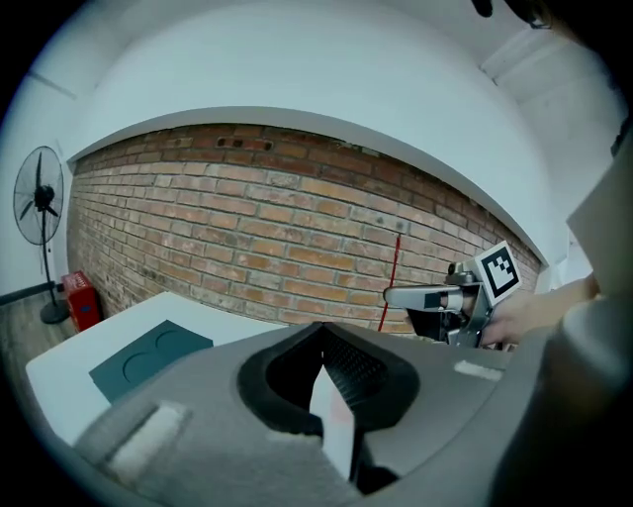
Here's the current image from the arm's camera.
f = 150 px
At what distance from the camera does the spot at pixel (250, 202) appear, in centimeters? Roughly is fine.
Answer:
approximately 47 cm
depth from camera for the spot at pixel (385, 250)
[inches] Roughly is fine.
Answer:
approximately 20 in
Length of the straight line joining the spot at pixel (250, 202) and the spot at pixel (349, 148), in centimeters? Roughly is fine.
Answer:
approximately 40 cm
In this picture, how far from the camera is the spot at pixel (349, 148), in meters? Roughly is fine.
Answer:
approximately 0.47 m
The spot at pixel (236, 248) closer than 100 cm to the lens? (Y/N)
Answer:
Y
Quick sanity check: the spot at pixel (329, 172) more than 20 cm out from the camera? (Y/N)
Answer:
Y
